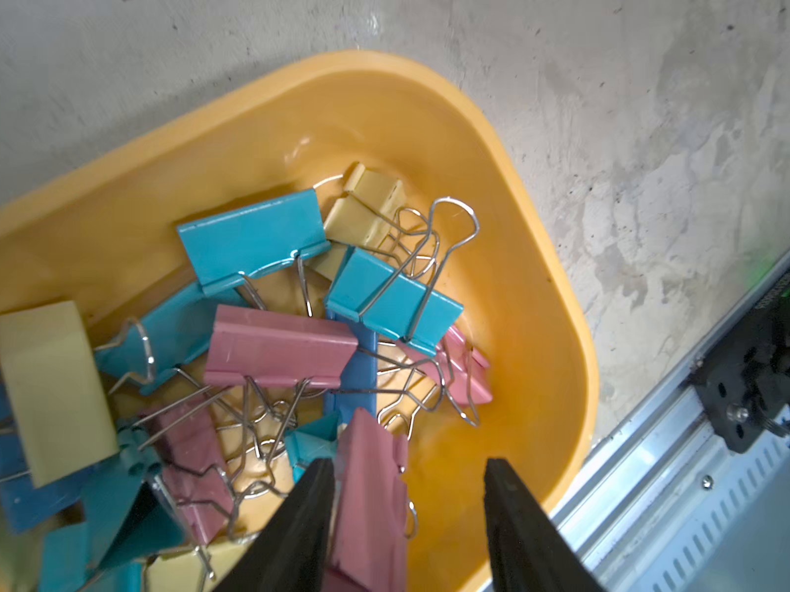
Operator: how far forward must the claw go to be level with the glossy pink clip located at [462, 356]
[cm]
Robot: 7.3
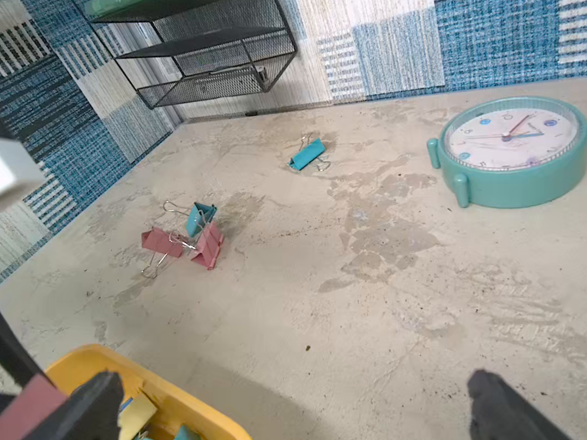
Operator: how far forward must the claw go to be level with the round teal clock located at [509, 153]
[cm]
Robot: 26.0
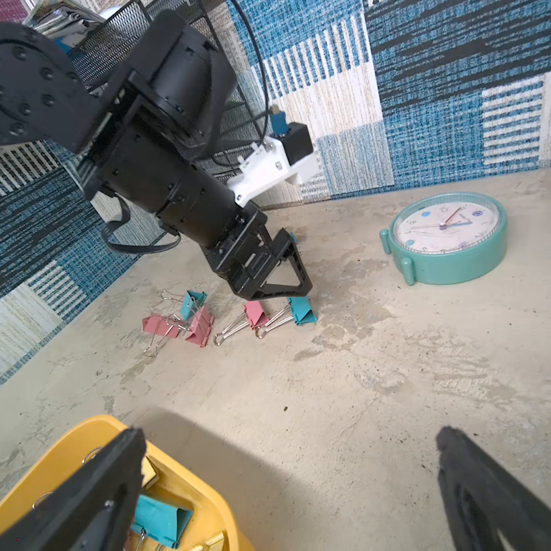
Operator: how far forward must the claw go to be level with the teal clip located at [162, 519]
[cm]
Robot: 8.1
